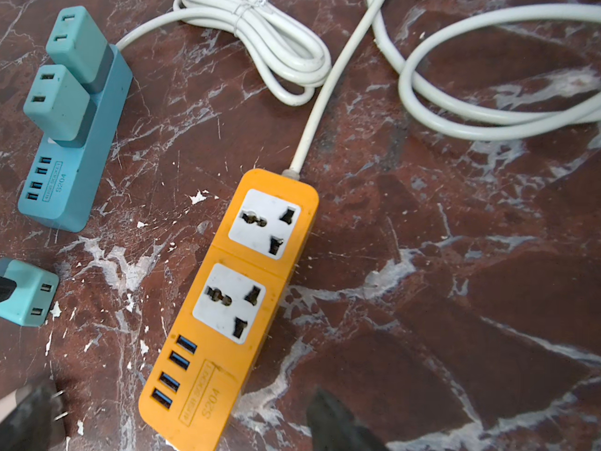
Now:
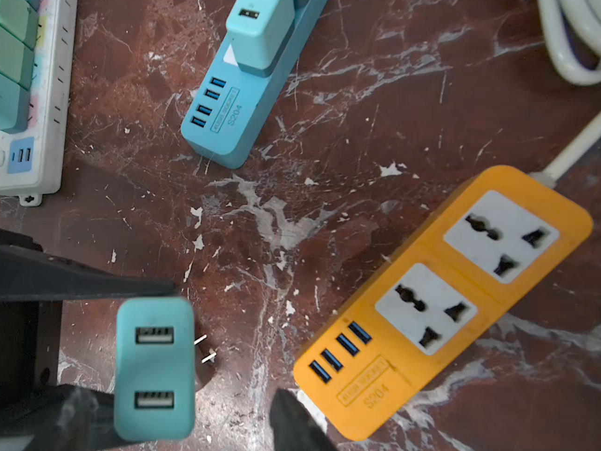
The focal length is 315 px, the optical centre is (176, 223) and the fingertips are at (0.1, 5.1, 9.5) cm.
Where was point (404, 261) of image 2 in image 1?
[206, 265]
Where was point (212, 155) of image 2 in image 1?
[51, 222]
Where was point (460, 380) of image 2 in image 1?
[291, 363]
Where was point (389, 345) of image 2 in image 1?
[210, 347]
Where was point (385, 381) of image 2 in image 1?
[215, 384]
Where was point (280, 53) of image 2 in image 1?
[88, 126]
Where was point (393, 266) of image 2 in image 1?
[199, 273]
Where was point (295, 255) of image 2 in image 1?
[140, 293]
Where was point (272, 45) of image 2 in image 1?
[71, 121]
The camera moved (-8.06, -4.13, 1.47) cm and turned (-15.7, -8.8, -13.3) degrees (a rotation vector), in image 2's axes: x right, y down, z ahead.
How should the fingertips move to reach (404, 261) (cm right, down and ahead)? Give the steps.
In image 1: (206, 265)
Lens distortion: small
With the camera's turn undone = (206, 265) rotated by (15.7, 8.8, 13.3) degrees = (255, 190)
Shift in x = 255 - 404 = -149 px
Pixels from centre = 255 - 176 = 79 px
Depth = (focal length · move right - pixels from centre · move ahead) / shift = (315 · (-8.06) - 79 · 1.47) / (-149) = (-2538.9 - 116.13) / (-149) = -2655.03 / (-149) = 17.8 cm
Right of the camera ≈ 12.9 cm
Down from the camera ≈ 2.0 cm
From the fingertips = (right, down, depth) - fingertips = (12.9, 2.0, 17.8) - (0.1, 5.1, 9.5) = (12.8, -3.1, 8.3) cm
Is that point where the fingertips would close? no
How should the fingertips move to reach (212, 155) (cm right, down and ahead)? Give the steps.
In image 1: (51, 222)
Lens distortion: small
With the camera's turn undone = (51, 222) rotated by (15.7, 8.8, 13.3) degrees = (113, 112)
Shift in x = 113 - 212 = -99 px
Pixels from centre = 113 - 176 = -63 px
Depth = (focal length · move right - pixels from centre · move ahead) / shift = (315 · (-8.06) - (-63) · 1.47) / (-99) = (-2538.9 - (-92.61)) / (-99) = -2446.29 / (-99) = 24.7 cm
Right of the camera ≈ 2.8 cm
Down from the camera ≈ -5.0 cm
From the fingertips = (right, down, depth) - fingertips = (2.8, -5.0, 24.7) - (0.1, 5.1, 9.5) = (2.7, -10.1, 15.2) cm
Is that point where the fingertips would close? no
